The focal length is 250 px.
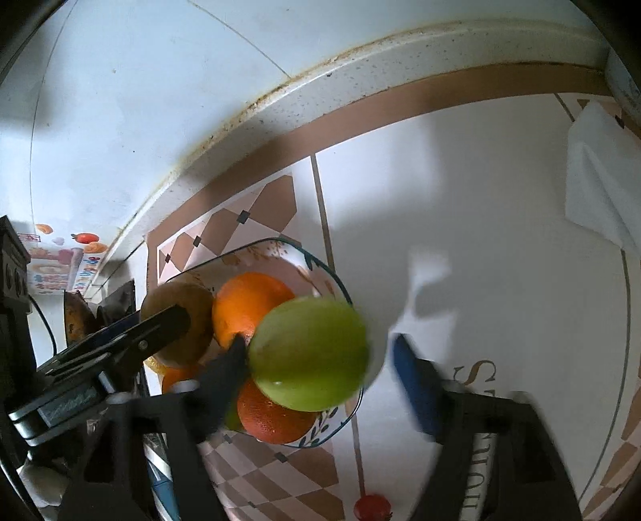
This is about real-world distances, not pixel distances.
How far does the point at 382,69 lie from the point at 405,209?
0.114 m

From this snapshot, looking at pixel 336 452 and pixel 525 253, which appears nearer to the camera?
pixel 525 253

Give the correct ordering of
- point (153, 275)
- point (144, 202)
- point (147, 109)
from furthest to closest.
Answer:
1. point (153, 275)
2. point (144, 202)
3. point (147, 109)

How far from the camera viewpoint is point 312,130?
192 mm

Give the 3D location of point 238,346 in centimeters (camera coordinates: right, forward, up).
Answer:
(-3.4, 10.0, -3.2)

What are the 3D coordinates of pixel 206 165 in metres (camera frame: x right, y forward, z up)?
(-0.119, 0.227, 0.114)

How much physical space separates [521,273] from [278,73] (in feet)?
0.724

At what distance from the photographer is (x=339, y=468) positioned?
16.4 cm

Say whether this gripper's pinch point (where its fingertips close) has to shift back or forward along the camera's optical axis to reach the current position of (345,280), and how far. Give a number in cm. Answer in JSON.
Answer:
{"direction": "forward", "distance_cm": 4.3}

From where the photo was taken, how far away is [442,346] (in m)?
0.136

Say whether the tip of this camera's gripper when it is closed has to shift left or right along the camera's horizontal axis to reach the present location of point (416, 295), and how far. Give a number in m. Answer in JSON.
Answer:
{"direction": "right", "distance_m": 0.061}

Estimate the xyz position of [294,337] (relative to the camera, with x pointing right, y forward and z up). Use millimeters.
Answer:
(-11, 107, -29)

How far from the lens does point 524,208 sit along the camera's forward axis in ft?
0.366

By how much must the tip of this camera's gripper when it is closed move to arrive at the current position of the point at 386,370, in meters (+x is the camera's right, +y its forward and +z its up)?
(0.044, 0.024, -0.030)

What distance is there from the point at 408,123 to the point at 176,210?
30.7 centimetres

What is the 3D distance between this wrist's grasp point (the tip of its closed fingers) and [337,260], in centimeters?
6.6

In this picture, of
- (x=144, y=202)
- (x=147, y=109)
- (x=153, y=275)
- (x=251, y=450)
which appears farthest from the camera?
(x=153, y=275)

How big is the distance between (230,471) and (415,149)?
40.7cm

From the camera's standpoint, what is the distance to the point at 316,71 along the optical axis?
0.143 metres

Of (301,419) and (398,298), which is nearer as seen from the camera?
(301,419)

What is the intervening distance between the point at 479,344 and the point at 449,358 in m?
0.022

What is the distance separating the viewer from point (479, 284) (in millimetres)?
127

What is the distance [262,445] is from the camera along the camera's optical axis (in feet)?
0.677

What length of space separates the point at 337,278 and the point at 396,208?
64mm

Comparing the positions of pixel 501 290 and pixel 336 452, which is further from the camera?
pixel 336 452

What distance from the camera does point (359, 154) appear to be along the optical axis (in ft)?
0.560

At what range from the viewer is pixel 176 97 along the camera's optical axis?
0.449 ft
